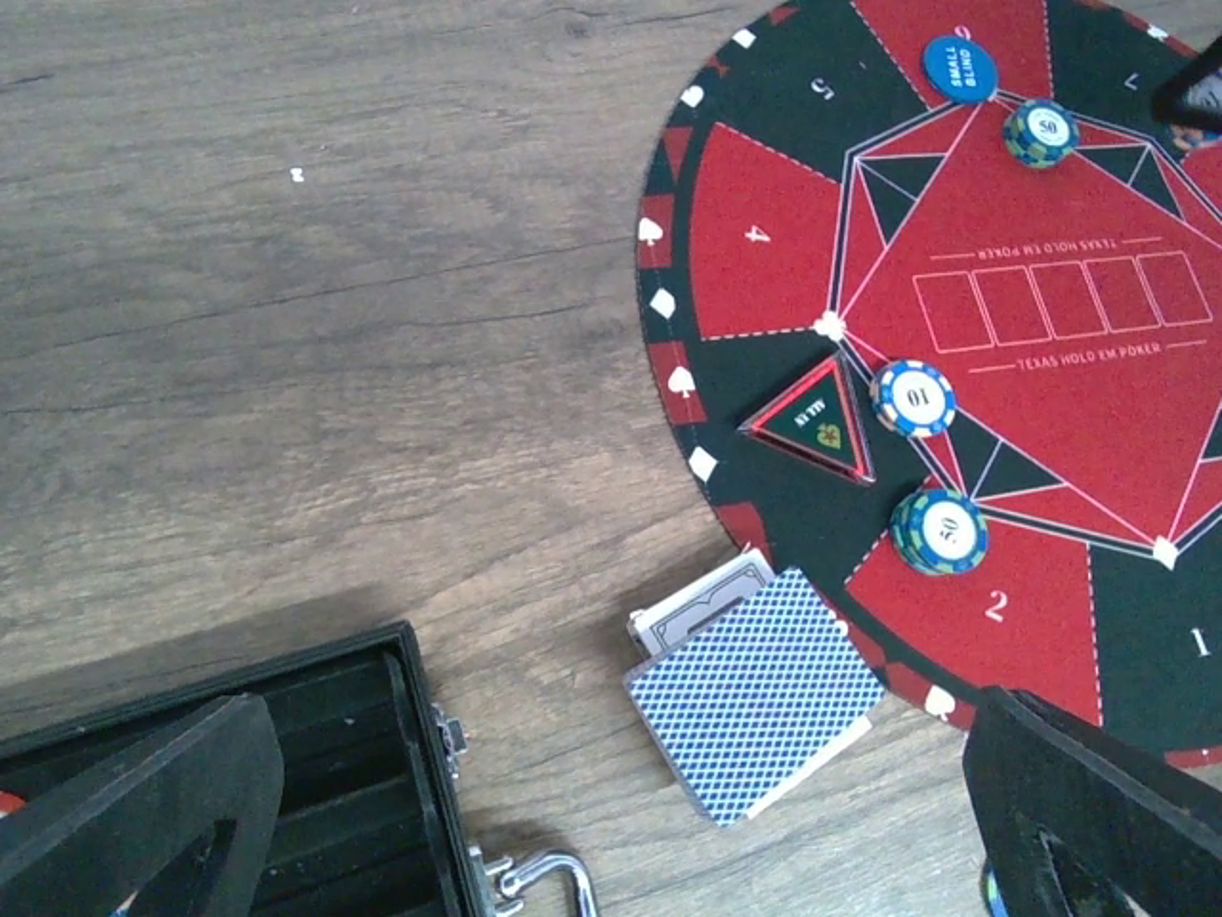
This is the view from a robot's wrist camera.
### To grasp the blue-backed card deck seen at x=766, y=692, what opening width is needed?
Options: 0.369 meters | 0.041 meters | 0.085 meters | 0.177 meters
0.085 meters

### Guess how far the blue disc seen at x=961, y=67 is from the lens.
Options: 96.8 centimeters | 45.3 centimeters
45.3 centimeters

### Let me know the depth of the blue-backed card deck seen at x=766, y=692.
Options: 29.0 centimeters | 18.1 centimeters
29.0 centimeters

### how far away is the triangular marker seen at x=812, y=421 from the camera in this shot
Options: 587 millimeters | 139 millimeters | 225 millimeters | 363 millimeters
363 millimeters

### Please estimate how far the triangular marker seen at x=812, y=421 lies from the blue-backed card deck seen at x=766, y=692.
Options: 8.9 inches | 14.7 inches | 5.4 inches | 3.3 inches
5.4 inches

